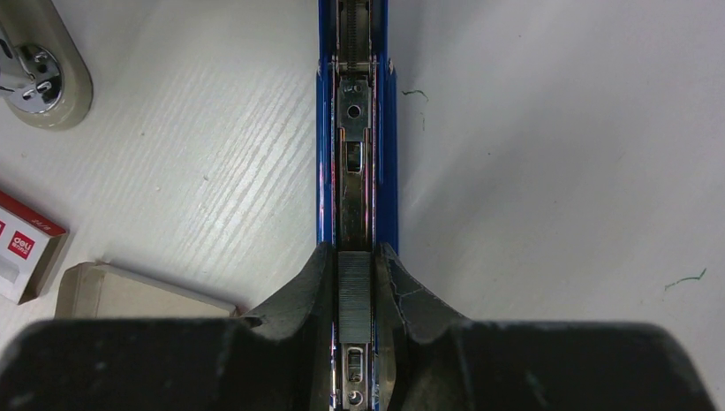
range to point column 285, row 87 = 0.159 m
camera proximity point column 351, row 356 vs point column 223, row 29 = point column 351, row 356
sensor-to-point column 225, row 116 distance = 0.163 m
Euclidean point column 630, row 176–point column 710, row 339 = 0.077 m
